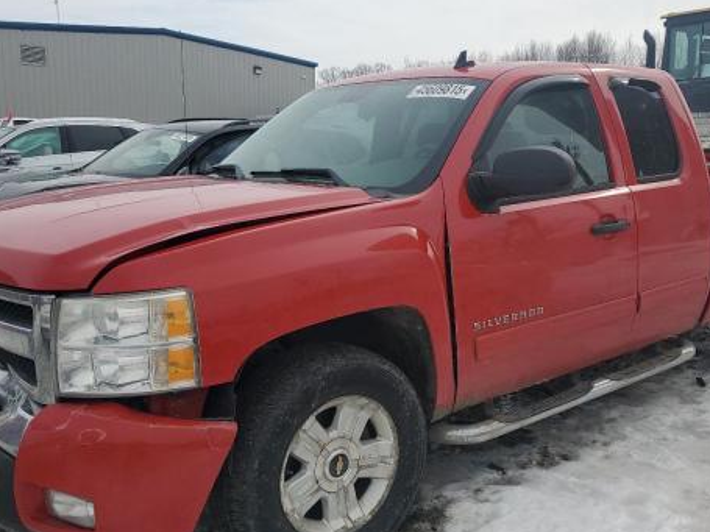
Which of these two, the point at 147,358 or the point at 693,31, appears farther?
the point at 693,31

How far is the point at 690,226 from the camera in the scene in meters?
3.99

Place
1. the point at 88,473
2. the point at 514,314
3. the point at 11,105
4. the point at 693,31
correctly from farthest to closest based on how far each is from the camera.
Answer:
the point at 11,105, the point at 693,31, the point at 514,314, the point at 88,473

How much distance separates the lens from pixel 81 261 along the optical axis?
2327mm

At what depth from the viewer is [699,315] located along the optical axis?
4268 millimetres

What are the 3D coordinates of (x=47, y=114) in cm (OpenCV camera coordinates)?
(-998, -491, 2621)

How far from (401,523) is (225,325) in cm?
122

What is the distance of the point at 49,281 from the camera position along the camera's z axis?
2.33 m

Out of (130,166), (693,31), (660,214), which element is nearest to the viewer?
(660,214)

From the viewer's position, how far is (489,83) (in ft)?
11.2

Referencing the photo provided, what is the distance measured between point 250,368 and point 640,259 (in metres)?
2.05

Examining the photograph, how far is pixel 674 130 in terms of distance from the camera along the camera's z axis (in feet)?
13.5

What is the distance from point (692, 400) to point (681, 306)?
2.44ft

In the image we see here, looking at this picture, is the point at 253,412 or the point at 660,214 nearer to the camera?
the point at 253,412

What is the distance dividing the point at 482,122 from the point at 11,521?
225cm

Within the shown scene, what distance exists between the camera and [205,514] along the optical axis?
3215 millimetres

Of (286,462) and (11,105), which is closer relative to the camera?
(286,462)

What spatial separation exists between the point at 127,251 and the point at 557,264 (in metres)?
1.81

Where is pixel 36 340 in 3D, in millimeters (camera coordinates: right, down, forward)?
(-942, 223, 2367)

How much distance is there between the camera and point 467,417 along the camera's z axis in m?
3.59

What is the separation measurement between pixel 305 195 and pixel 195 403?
32.9 inches

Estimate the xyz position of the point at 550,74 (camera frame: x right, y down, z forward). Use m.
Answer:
(0.91, -0.89, 3.63)

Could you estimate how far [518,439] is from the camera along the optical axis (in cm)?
393
